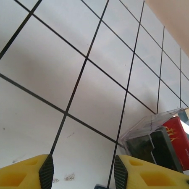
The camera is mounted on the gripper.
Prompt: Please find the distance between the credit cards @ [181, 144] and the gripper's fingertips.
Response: 23.0 centimetres

